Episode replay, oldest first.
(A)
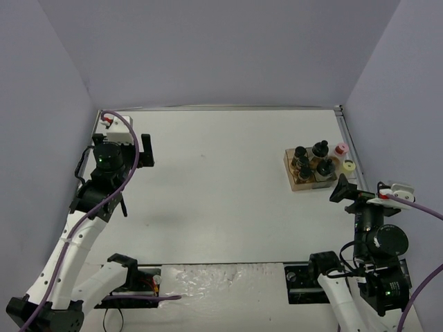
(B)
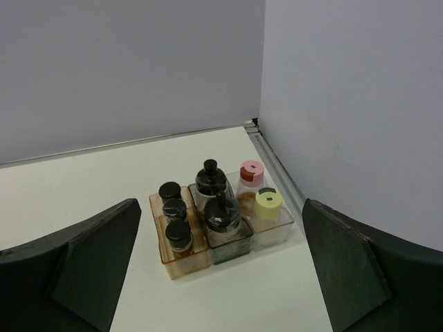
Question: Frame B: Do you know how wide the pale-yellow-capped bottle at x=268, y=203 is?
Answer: 4.6 centimeters

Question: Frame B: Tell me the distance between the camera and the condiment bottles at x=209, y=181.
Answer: 50.0 centimeters

